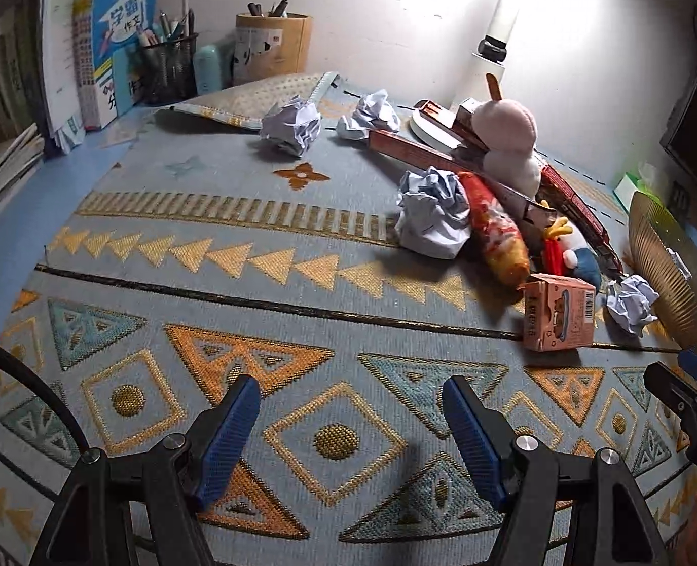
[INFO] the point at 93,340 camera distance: 0.13 m.
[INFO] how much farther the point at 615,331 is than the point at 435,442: 0.07 m.
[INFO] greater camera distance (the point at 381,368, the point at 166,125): The point at 166,125.
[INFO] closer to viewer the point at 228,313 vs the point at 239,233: The point at 228,313.
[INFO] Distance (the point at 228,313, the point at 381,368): 0.08 m.
